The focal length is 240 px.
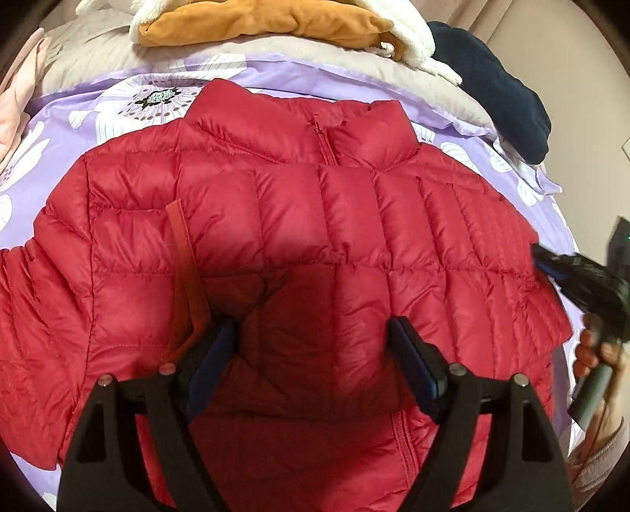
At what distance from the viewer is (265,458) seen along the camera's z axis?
3.02 inches

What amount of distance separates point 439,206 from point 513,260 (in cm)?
9.2

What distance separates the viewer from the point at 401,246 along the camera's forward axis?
0.418 ft

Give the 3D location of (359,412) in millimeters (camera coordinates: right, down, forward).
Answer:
(20, 72, 95)

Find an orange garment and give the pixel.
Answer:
(267, 19)

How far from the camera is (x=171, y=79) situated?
18.0cm

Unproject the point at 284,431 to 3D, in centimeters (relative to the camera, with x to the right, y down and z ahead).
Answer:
(-1.4, 7.6, 8.6)

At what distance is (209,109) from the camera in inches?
4.82

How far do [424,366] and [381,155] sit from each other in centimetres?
14.7

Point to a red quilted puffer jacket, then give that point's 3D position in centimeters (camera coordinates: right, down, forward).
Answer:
(299, 244), at (-0.8, -0.6, 11.3)

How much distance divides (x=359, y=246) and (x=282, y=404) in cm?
8.4

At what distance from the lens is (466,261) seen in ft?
0.452

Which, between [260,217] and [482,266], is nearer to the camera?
[260,217]

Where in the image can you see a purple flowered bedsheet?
(130, 98)

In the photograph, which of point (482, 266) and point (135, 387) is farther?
point (482, 266)

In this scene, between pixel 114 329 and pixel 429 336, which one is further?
pixel 429 336

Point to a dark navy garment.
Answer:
[500,91]

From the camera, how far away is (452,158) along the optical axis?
19.4 cm

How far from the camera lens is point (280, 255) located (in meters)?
0.110

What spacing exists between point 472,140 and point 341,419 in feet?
1.388

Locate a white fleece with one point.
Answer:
(417,43)

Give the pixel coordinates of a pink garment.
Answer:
(15, 91)

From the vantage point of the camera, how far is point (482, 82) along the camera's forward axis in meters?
0.269
